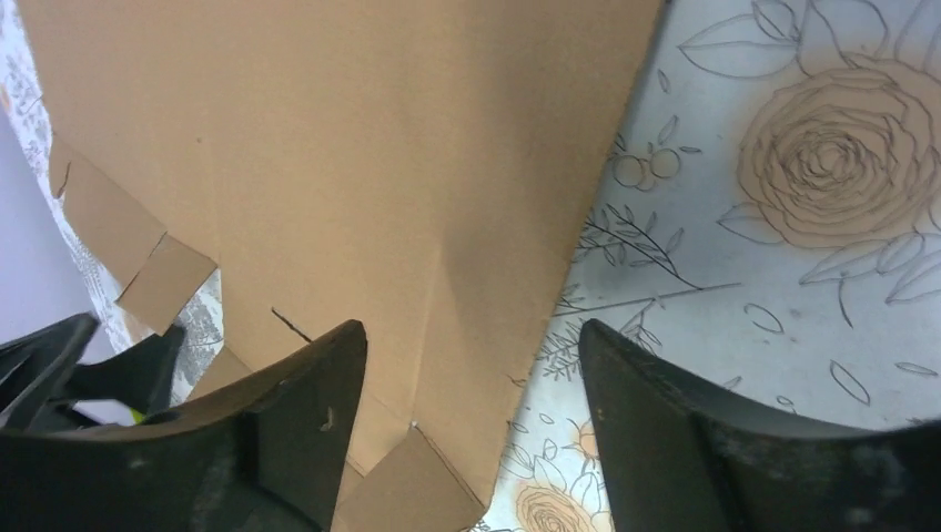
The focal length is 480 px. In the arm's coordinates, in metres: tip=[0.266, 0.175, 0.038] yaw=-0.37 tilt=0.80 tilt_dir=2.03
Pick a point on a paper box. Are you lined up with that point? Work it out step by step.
Paper box: at (347, 149)
Going straight down, the gripper lands at: (530, 295)
Gap right in the image ≈ -0.093 m
Gap up in the image ≈ 0.046 m
Image right, in the arm's axes = (cos(yaw), sin(yaw)) = (cos(-0.37), sin(-0.37)) = (0.932, -0.362)
Image up, in the arm's axes = (-sin(yaw), cos(yaw)) = (0.362, 0.932)
Move = gap right · image right + gap up · image up = -0.093 · (0.932, -0.362) + 0.046 · (0.362, 0.932) = (-0.070, 0.077) m
Goal = tip + move = (0.266, 0.175) + (-0.070, 0.077) = (0.196, 0.252) m
Length of the move = √((-0.070)² + 0.077²) = 0.104 m
Lined up (within 0.02 m)? 0.104 ≥ 0.02, so no
